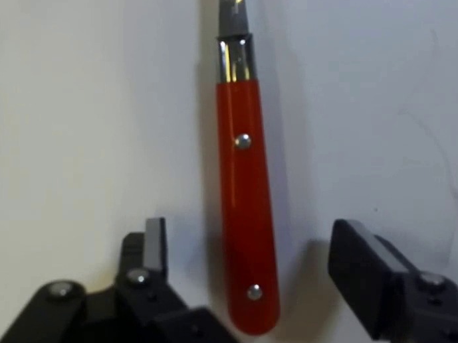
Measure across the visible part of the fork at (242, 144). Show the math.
Actual span ≈ 1.5 cm
Endpoints: (218, 146), (265, 143)
Apparent span = √((265 − 218)² + (146 − 143)²) = 47 px
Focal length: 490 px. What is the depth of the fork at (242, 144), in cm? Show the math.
Depth = focal length × actual span ÷ apparent span = 490 × 1.5 ÷ 47 = 15.6 cm
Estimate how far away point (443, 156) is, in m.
0.165
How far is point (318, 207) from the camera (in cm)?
17.2
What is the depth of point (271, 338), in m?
0.178
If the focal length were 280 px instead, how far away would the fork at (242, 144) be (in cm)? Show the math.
Depth = focal length × actual span ÷ apparent span = 280 × 1.5 ÷ 47 = 8.9 cm
